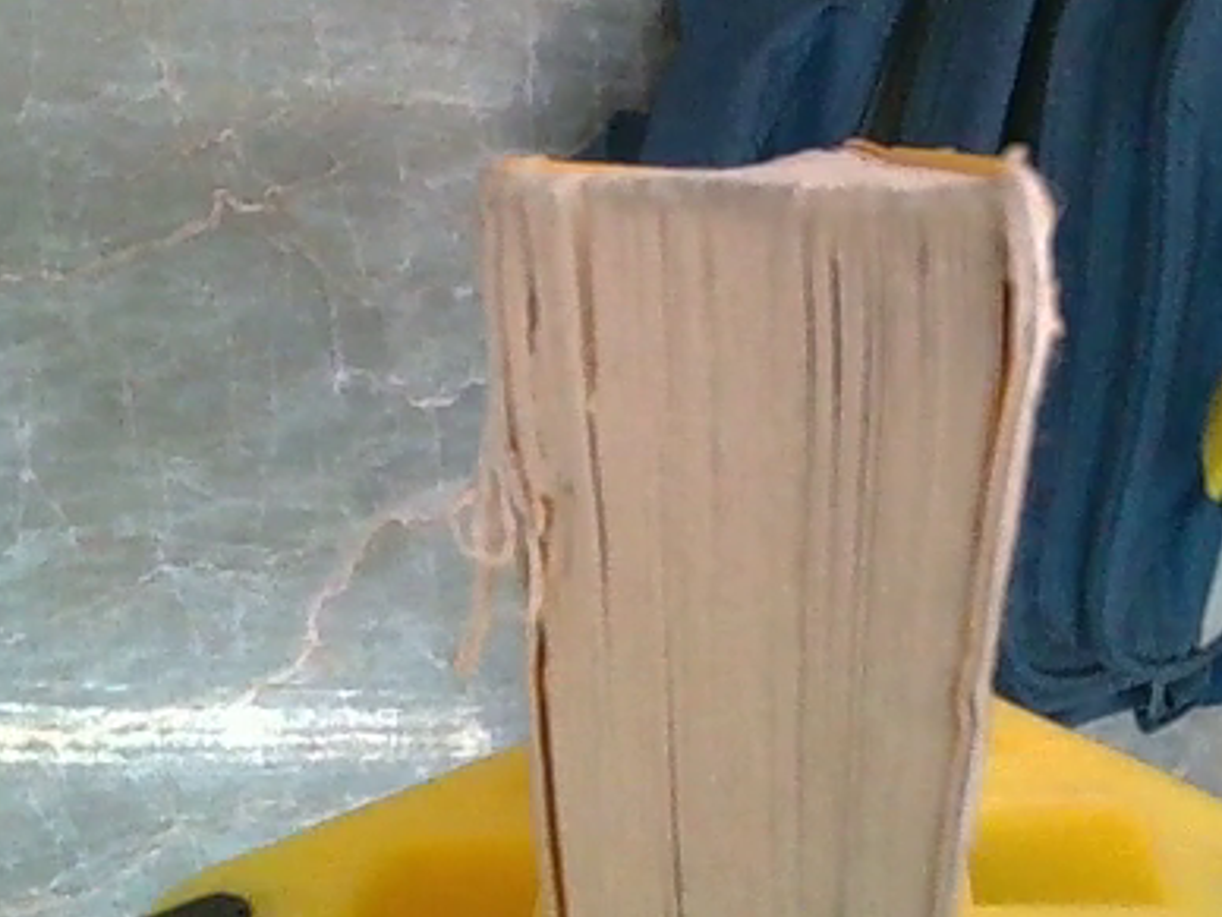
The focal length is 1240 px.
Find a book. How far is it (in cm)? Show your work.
Pixel: (766, 376)
Edges: (530, 590), (999, 590)
Span in the image = 999 - 530 = 469 px
Physical span: about 2.0 cm
Distance = focal length * physical span / span in the image = 1240 * 2.0 / 469 = 5.3 cm
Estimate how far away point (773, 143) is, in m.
0.312
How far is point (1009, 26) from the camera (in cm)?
30.8
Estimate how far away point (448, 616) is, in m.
0.346
